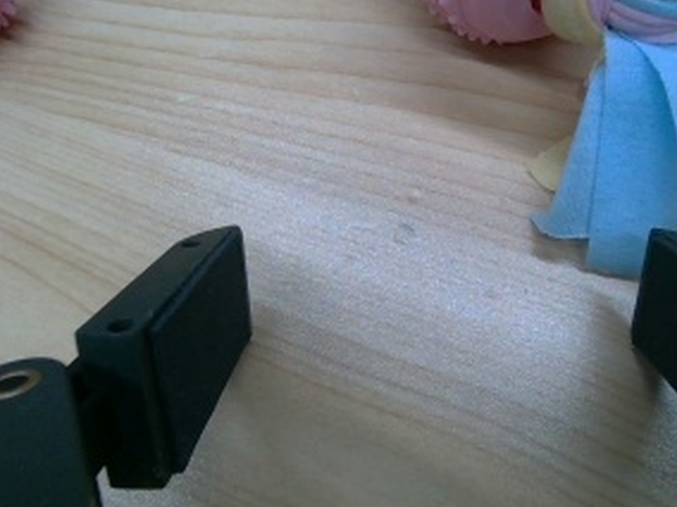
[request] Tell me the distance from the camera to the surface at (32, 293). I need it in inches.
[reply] approx. 4.5 inches
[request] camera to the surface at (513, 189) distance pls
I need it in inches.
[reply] approx. 4.4 inches
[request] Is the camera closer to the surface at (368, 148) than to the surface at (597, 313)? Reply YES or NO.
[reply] NO
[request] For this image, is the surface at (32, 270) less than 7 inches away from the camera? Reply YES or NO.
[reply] YES
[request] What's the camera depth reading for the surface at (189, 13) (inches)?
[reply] approx. 5.9 inches
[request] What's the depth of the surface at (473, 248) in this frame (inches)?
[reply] approx. 4.2 inches
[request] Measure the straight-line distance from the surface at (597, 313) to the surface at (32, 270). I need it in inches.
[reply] approx. 4.6 inches
